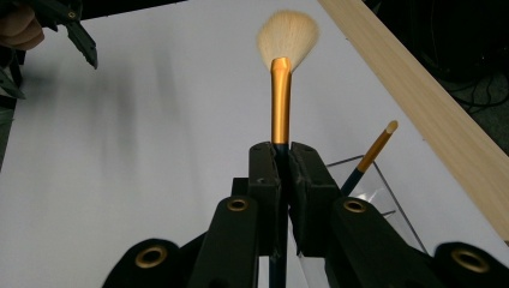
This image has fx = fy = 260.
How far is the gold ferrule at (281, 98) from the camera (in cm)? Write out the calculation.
Real size ≈ 2.9 cm
Edge pixels: (281, 58), (281, 143)
Apparent size = 143 − 58 = 85 px
Depth = focal length × real size ÷ apparent size = 260 × 2.9 ÷ 85 = 8.9 cm
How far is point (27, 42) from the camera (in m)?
0.29
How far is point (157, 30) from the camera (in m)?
0.44
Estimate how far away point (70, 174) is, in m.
0.31
